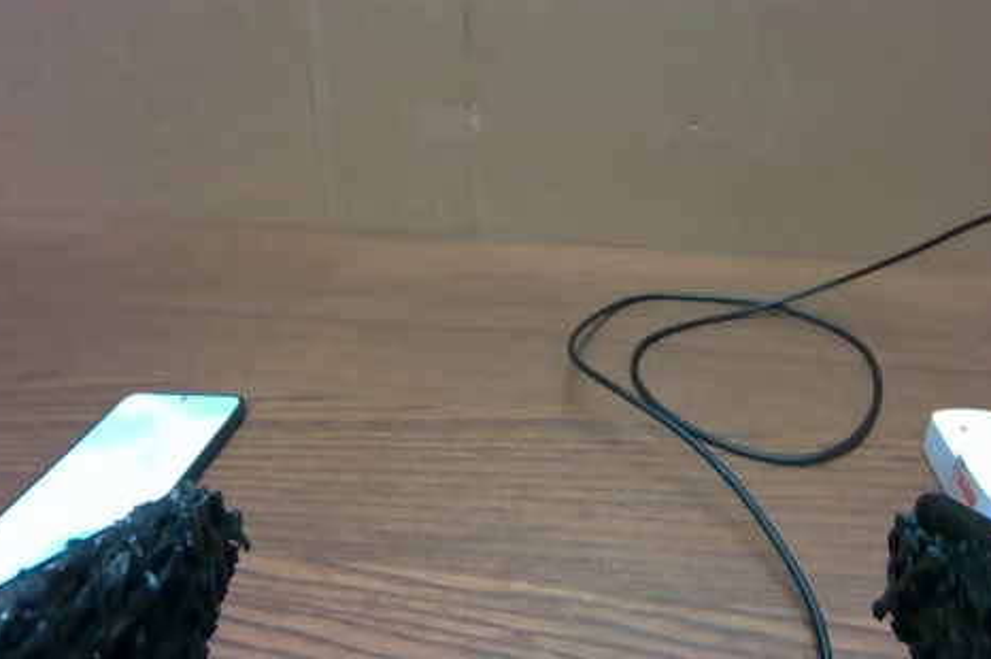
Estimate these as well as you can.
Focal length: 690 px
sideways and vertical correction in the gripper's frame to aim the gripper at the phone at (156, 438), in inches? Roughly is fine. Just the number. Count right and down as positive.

(-9, 7)

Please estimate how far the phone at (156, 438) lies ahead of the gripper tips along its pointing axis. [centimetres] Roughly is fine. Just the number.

23

